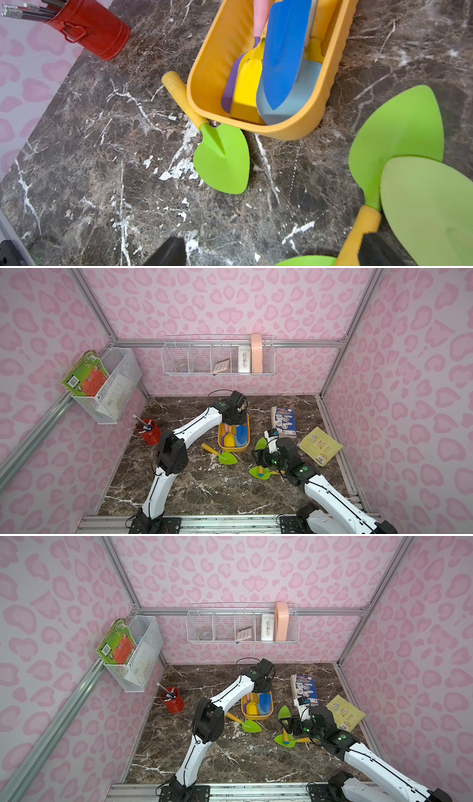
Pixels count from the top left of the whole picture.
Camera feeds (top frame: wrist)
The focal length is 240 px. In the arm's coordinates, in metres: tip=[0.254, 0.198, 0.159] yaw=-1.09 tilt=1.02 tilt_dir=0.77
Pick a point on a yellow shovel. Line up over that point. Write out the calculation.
Yellow shovel: pixel (248, 81)
Spot straight below the gripper: (337, 253)
Offset right in the picture ≈ -0.081 m
Offset up in the picture ≈ 0.175 m
Picture right, in the arm's axes = (cos(yaw), sin(yaw)) = (cos(-1.09), sin(-1.09)) = (0.462, -0.887)
Picture up, in the arm's axes = (-sin(yaw), cos(yaw)) = (0.887, 0.462)
Move = offset right · picture right + offset up · picture up = -0.081 · (0.462, -0.887) + 0.175 · (0.887, 0.462) = (0.118, 0.153) m
New position = tip + move = (0.254, 0.198) + (0.118, 0.153) = (0.372, 0.351) m
Length of the move = √(0.118² + 0.153²) = 0.193 m
Lined up already (within 0.02 m)? 0.193 ≥ 0.02, so no
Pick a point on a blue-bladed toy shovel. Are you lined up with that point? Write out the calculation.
Blue-bladed toy shovel: pixel (285, 48)
Spot straight below the gripper: (337, 253)
Offset right in the picture ≈ -0.016 m
Offset up in the picture ≈ 0.166 m
Picture right, in the arm's axes = (cos(yaw), sin(yaw)) = (cos(-1.09), sin(-1.09)) = (0.462, -0.887)
Picture up, in the arm's axes = (-sin(yaw), cos(yaw)) = (0.887, 0.462)
Move = offset right · picture right + offset up · picture up = -0.016 · (0.462, -0.887) + 0.166 · (0.887, 0.462) = (0.140, 0.091) m
New position = tip + move = (0.254, 0.198) + (0.140, 0.091) = (0.394, 0.289) m
Length of the move = √(0.140² + 0.091²) = 0.167 m
Lined up (within 0.02 m)? 0.167 ≥ 0.02, so no
